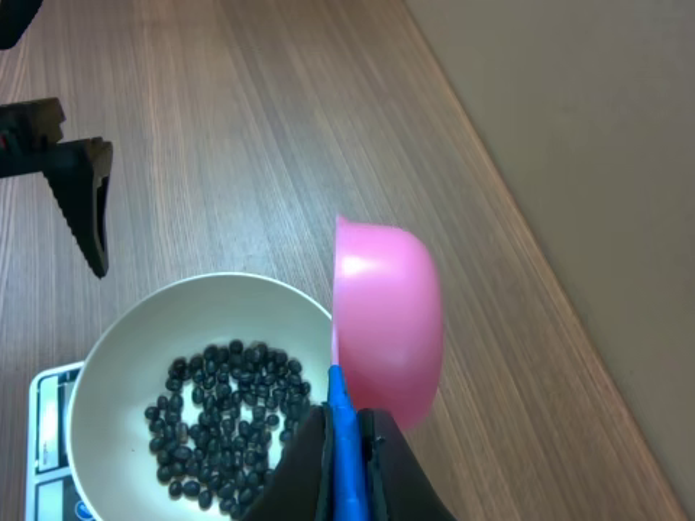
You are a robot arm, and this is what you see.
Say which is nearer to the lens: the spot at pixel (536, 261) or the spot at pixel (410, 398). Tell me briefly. The spot at pixel (410, 398), I think.
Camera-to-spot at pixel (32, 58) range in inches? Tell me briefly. 20.8 in from the camera.
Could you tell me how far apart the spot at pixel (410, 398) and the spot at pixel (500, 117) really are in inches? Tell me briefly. approx 18.6 in
